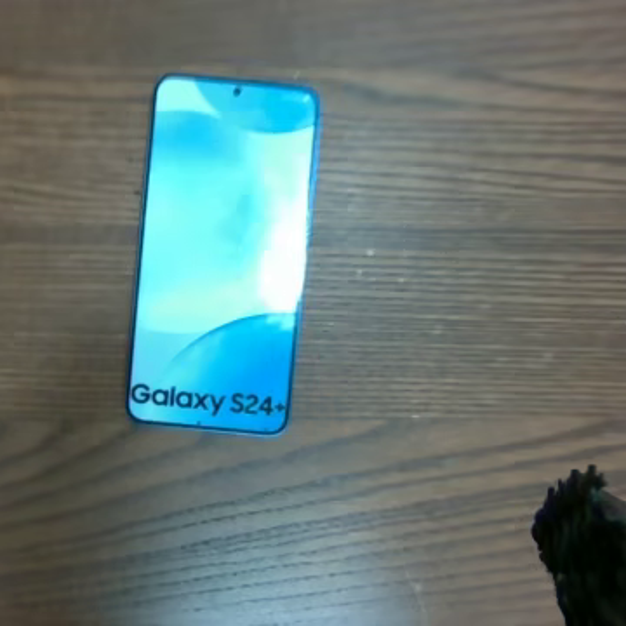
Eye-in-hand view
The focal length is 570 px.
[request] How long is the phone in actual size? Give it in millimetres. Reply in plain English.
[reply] I make the phone about 157mm.
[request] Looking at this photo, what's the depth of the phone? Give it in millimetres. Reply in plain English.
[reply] It's about 252mm away.
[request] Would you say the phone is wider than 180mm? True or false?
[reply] false
